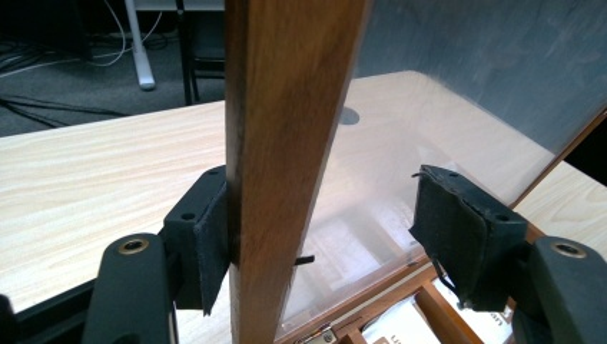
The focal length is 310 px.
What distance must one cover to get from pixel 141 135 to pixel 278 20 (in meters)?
0.347

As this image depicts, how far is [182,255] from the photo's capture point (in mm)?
66

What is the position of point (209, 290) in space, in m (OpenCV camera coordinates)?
(-0.021, 0.027, 0.071)

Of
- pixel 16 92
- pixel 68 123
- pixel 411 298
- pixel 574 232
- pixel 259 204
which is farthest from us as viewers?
pixel 16 92

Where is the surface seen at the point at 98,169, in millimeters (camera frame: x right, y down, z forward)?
(-196, -1, 297)

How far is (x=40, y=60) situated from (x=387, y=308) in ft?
6.456

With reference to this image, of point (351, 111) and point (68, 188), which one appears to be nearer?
point (351, 111)

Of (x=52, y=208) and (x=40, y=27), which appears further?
(x=40, y=27)

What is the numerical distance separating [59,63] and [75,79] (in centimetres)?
18.4

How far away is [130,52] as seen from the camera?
1.698 meters

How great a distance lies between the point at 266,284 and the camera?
90 millimetres

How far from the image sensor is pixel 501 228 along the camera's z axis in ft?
0.210

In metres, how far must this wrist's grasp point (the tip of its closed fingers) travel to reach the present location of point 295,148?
0.055

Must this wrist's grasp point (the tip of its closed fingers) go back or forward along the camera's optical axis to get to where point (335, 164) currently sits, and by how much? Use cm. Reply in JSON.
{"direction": "back", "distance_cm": 3.8}

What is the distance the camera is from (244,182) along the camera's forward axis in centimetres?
5.8

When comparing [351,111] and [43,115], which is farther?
[43,115]

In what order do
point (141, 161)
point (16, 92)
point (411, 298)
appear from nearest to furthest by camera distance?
point (411, 298) < point (141, 161) < point (16, 92)

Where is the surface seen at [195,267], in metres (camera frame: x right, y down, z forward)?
(-0.023, 0.021, 0.066)

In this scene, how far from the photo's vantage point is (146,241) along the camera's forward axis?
0.210ft

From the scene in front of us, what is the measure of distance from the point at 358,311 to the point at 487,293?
0.129 metres

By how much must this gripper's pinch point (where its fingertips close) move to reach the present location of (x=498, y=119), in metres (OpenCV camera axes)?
(0.062, -0.026, 0.001)

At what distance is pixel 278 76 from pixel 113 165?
31.4 centimetres

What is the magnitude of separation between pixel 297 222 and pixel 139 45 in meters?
1.828

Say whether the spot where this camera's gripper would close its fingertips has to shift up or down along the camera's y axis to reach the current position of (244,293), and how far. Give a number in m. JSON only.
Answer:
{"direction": "down", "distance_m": 0.027}

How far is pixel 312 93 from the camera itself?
53 millimetres

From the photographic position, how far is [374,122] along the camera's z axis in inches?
2.92

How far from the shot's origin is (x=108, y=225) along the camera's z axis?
255 mm
